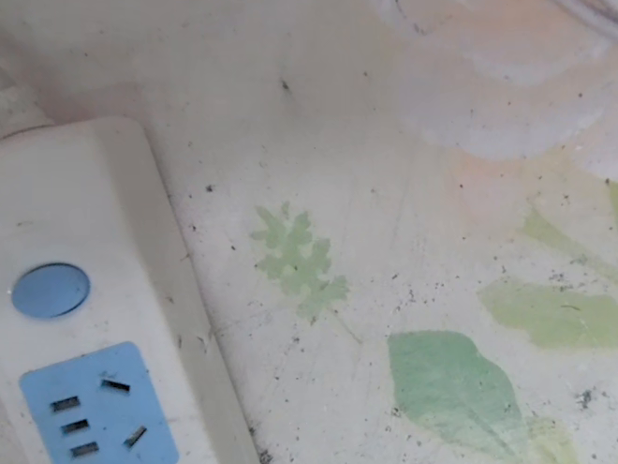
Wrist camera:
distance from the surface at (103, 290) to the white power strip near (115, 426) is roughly 3 cm
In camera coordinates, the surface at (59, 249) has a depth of 17 cm.
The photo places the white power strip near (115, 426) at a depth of 18 cm.
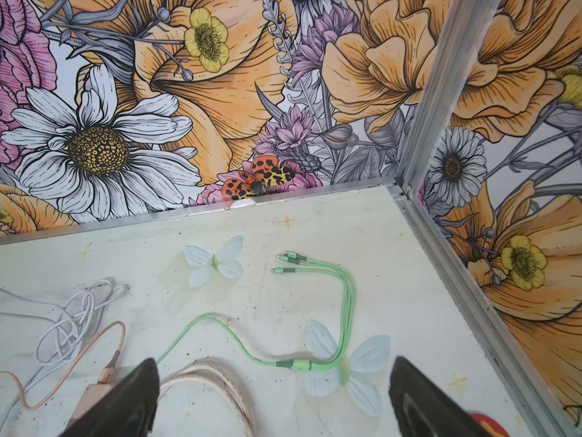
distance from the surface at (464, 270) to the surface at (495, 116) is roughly 22 cm
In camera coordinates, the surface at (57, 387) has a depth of 28 cm.
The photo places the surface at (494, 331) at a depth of 33 cm.
